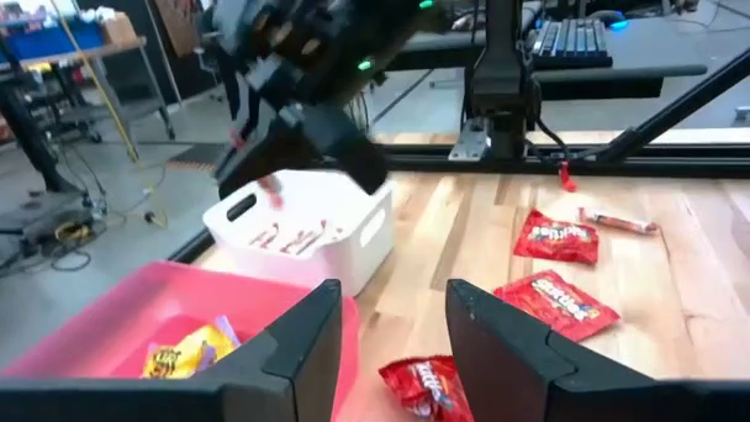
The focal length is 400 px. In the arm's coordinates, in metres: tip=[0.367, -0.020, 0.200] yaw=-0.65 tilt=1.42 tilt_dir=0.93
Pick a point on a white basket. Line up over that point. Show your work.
White basket: pixel (300, 232)
Where the gripper would land: below the image
Error right in the image ≈ -0.110 m
Error up in the image ≈ 0.381 m
Image right, in the arm's axes = (cos(yaw), sin(yaw)) = (cos(-0.65), sin(-0.65)) = (0.796, -0.605)
Image up, in the arm's axes = (-sin(yaw), cos(yaw)) = (0.605, 0.796)
Move = error right × image right + error up × image up = -0.110 × (0.796, -0.605) + 0.381 × (0.605, 0.796) = (0.143, 0.370) m
Target = tip + move = (0.367, -0.020) + (0.143, 0.370) = (0.510, 0.350) m
Distance to move = √(0.143² + 0.370²) = 0.397 m
Lined up before the move (within 0.02 m)? 0.397 ≥ 0.02, so no
